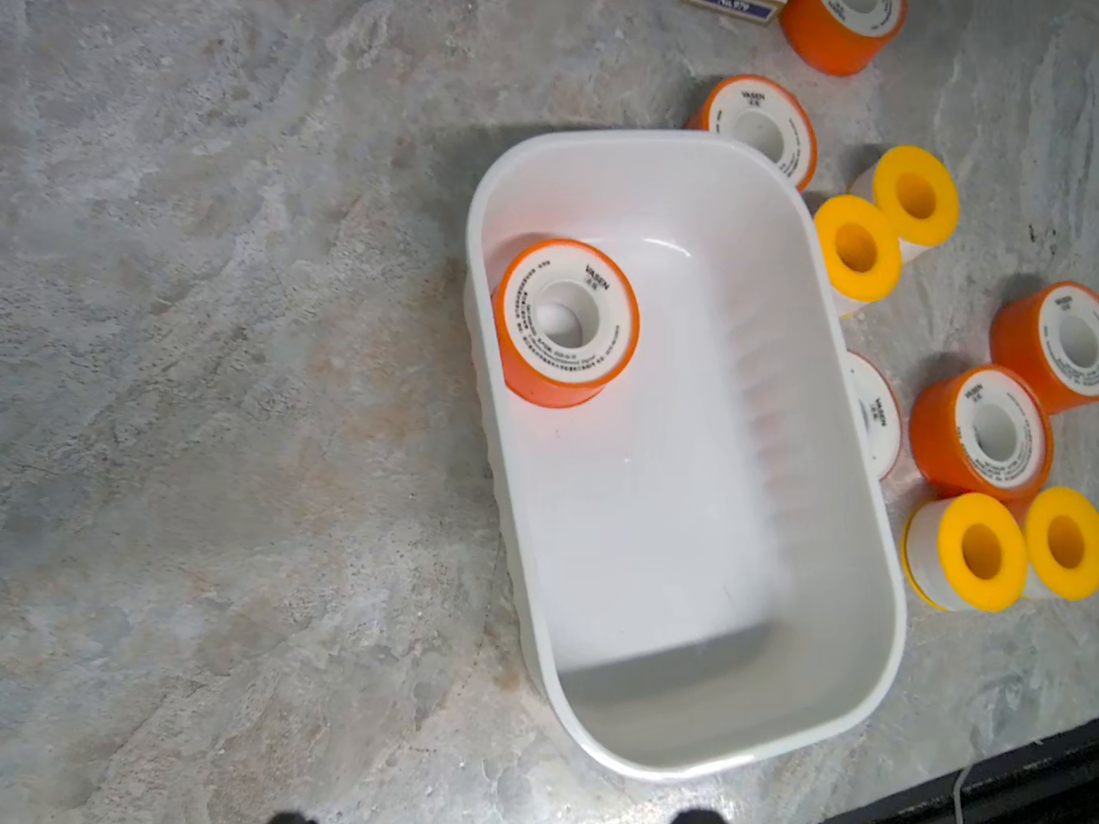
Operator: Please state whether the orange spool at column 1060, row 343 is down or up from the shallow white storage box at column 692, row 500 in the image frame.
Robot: up
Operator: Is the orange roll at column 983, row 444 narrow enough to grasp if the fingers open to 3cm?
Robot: no
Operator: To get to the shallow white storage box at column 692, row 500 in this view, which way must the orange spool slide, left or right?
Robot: left
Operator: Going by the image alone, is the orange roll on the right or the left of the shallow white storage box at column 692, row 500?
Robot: right
